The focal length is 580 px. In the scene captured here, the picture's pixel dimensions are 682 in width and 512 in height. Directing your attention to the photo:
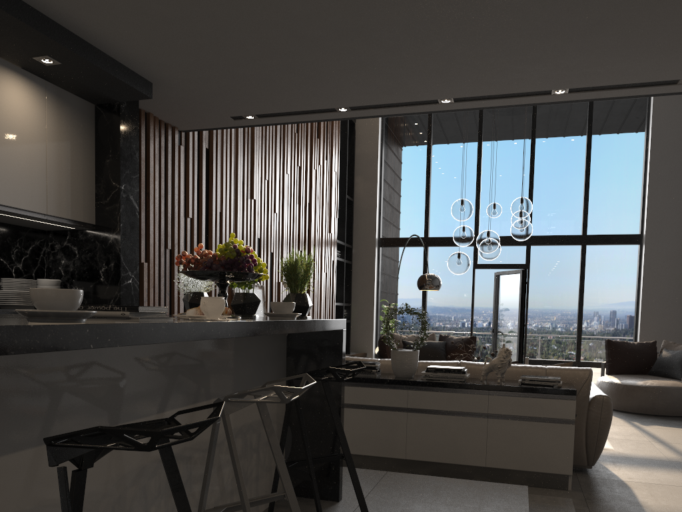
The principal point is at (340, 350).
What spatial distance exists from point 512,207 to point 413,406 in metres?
2.99

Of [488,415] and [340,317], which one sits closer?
[488,415]

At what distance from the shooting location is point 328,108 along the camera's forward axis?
420 cm

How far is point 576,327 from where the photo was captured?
380 inches

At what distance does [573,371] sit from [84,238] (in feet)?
11.9

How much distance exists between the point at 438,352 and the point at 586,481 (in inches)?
172

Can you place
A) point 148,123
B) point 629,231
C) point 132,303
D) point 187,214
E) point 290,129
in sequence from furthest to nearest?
1. point 629,231
2. point 290,129
3. point 187,214
4. point 148,123
5. point 132,303

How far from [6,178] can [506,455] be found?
11.8 ft

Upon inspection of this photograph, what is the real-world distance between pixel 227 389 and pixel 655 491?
3.22 meters

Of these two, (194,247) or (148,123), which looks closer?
(148,123)

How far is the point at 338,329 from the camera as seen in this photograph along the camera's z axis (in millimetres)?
2766

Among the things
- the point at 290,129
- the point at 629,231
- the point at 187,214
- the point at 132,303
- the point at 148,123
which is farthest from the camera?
the point at 629,231

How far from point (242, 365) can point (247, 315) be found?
16.2 inches

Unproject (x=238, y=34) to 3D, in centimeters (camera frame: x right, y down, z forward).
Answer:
(-54, -168, 310)

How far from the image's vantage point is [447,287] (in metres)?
10.2

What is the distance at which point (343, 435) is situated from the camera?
2594 mm

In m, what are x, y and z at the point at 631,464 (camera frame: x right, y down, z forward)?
(2.38, 0.93, 4.76)

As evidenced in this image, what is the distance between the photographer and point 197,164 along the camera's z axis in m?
5.09

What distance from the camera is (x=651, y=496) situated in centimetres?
392

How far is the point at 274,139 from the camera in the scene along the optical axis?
259 inches

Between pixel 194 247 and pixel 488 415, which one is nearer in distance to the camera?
pixel 488 415

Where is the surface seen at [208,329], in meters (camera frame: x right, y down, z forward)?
(-0.37, -0.06, 1.61)

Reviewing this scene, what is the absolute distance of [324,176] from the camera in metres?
8.24
